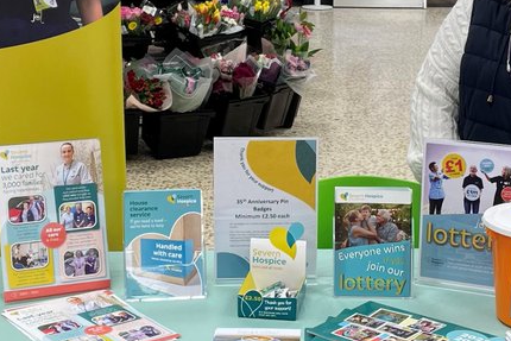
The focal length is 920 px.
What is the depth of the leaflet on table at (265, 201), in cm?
176.3
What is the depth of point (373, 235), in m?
1.752
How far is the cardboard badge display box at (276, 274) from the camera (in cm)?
171.7
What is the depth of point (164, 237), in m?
1.809
